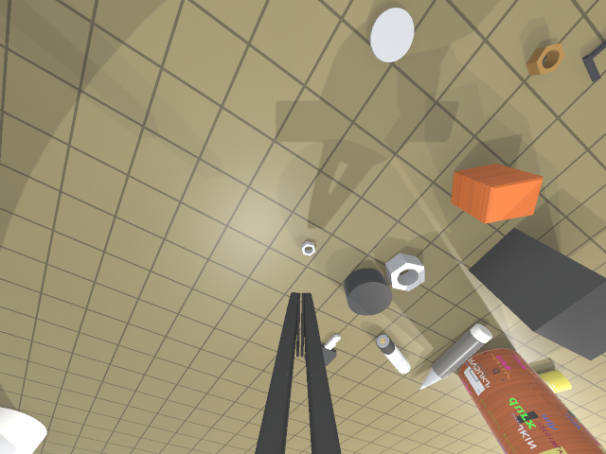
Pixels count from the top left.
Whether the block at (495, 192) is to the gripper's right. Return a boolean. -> True
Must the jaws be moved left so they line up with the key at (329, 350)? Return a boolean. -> False
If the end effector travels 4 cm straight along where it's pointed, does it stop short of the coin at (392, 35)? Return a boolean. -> True
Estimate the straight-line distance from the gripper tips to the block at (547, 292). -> 15.5 cm.
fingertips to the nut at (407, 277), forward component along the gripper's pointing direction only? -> 5.0 cm.
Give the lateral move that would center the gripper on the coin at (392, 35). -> 4.8 cm to the right.
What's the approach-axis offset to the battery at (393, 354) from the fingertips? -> 4.1 cm.
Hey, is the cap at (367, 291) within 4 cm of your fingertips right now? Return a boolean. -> False
